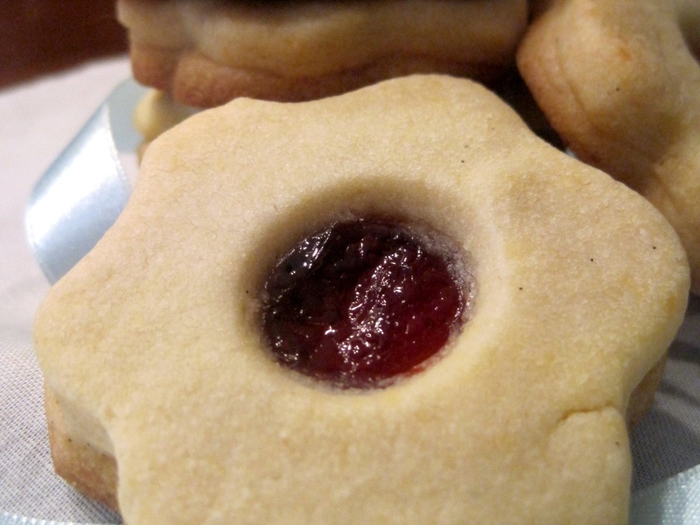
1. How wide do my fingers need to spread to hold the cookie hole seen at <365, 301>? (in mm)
18
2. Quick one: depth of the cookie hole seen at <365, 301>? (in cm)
8.8
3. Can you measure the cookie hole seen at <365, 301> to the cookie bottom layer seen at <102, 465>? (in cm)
2.6
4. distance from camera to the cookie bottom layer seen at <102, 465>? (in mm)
86
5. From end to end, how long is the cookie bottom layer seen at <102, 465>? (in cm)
5.1
